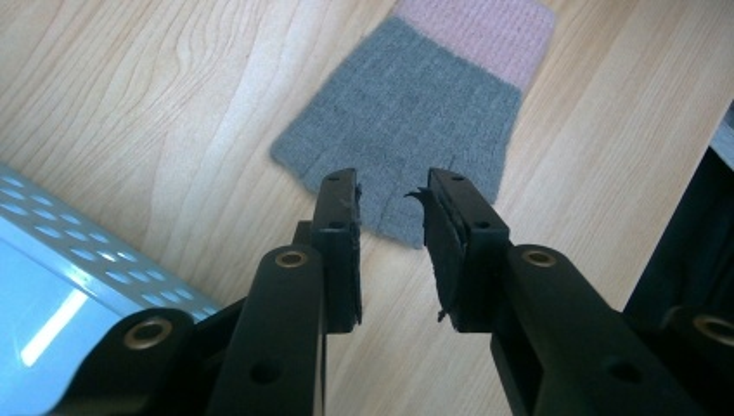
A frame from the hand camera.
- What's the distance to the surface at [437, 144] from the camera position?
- About 20.2 cm.
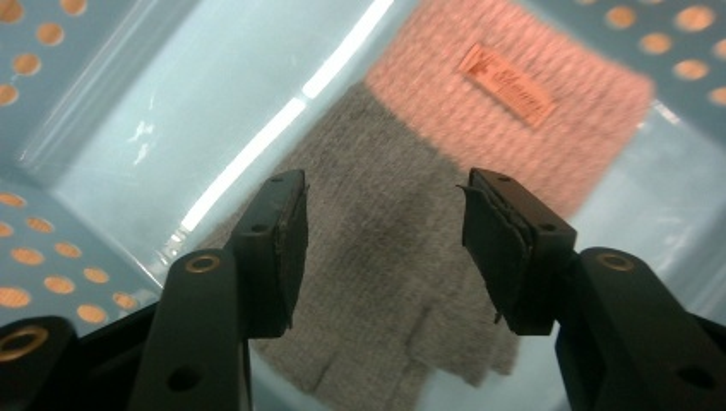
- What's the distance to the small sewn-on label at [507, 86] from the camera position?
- About 15.2 cm.
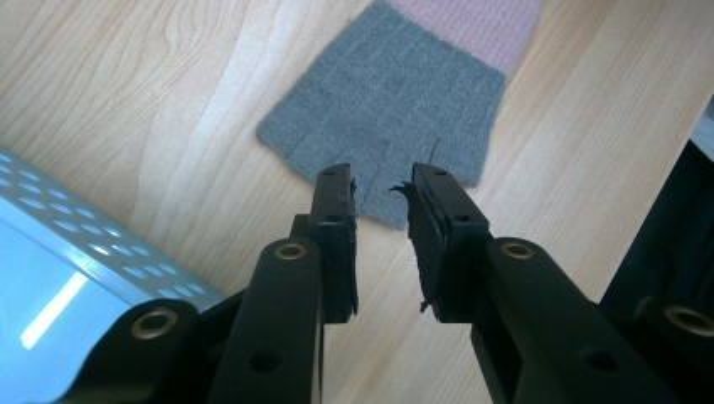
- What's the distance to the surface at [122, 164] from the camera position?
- About 18.7 cm.
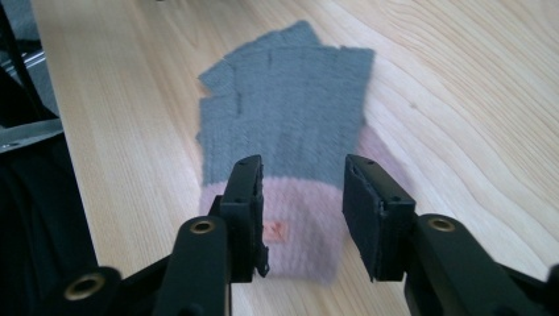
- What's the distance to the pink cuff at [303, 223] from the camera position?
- About 17.3 cm.
